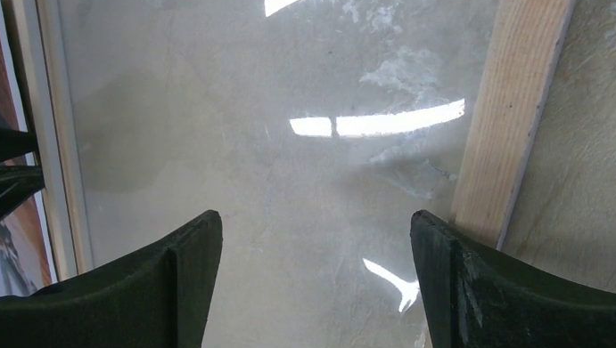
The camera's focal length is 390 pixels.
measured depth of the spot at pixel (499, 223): 13.4 cm.
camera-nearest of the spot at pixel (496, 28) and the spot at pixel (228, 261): The spot at pixel (496, 28).
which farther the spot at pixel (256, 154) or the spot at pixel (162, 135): The spot at pixel (162, 135).
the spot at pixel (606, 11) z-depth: 11.0 cm.
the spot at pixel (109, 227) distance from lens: 31.8 cm.
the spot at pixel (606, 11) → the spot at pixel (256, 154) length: 15.4 cm.
